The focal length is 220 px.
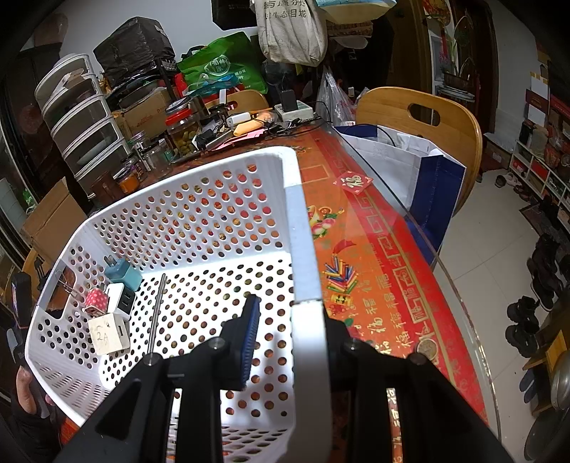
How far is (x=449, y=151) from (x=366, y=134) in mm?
252

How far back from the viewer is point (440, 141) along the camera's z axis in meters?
0.382

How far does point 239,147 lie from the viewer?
21.53 inches

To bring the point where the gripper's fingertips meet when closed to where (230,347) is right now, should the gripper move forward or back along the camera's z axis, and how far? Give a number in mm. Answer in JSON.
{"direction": "back", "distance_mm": 51}

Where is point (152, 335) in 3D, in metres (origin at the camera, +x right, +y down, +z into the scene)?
(-0.152, 0.107, 0.208)

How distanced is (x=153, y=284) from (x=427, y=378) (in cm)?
31.3

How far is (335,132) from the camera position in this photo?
0.491 m

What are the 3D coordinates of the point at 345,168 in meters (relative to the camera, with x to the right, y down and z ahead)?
(0.113, -0.137, 0.367)

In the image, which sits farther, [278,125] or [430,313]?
[278,125]

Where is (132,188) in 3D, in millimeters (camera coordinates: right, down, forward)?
(-481, -178, 569)

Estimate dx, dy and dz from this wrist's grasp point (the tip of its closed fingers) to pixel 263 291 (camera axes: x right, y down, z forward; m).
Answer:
(-0.021, 0.012, 0.090)

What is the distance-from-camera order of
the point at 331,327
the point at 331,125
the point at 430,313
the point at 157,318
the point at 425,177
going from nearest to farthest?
the point at 331,327 < the point at 430,313 < the point at 157,318 < the point at 425,177 < the point at 331,125

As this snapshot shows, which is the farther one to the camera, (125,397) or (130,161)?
(130,161)

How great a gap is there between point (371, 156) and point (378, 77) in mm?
651

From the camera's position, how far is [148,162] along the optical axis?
0.536 meters

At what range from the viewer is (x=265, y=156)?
0.171m

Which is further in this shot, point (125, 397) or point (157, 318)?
point (157, 318)

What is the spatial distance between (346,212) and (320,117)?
1.473ft

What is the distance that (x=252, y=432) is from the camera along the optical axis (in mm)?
125

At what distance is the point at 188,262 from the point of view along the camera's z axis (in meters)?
0.265

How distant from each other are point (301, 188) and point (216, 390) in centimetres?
10.3

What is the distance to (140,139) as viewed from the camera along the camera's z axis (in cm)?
55.3

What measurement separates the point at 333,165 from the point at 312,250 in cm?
33.8

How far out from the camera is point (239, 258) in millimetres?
257

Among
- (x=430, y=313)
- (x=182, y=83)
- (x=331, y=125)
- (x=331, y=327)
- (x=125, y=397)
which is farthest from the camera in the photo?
(x=182, y=83)

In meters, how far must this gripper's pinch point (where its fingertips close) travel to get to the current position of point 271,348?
0.072

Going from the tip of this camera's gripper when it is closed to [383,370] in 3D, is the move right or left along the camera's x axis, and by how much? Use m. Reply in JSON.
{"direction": "right", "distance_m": 0.033}
